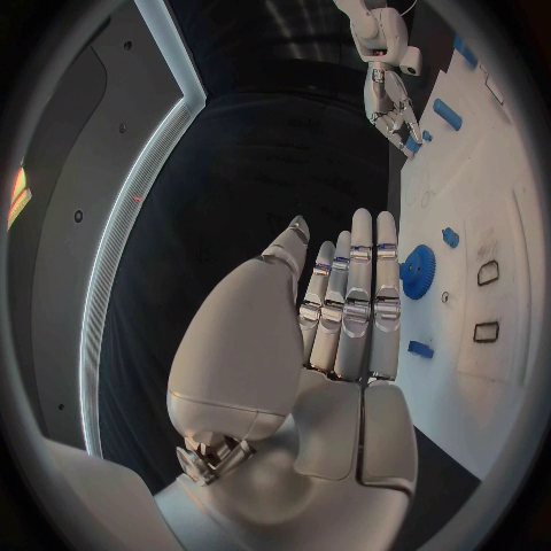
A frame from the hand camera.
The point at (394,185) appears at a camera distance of 10.9 inches.
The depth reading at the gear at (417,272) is 6.2 inches.
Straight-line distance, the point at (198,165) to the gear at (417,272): 41.5 inches.
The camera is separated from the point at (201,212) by 28.3 inches.
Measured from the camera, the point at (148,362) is 25.9 inches away.
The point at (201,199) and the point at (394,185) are 32.6 inches apart.
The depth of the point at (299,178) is 25.7 inches.
